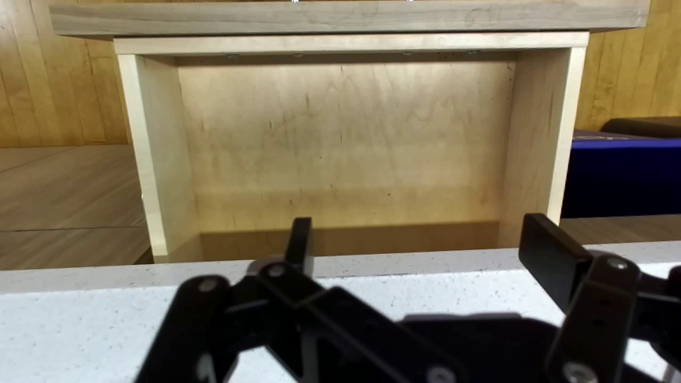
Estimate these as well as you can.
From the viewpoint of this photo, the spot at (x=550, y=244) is 13.8 cm away.
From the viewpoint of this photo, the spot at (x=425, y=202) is 44.1 cm away.
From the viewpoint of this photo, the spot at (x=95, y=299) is 27.8 cm away.
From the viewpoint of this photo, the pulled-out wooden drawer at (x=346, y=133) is 41.6 cm away.
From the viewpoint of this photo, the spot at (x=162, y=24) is 27.5 cm away.
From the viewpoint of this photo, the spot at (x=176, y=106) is 38.1 cm away.
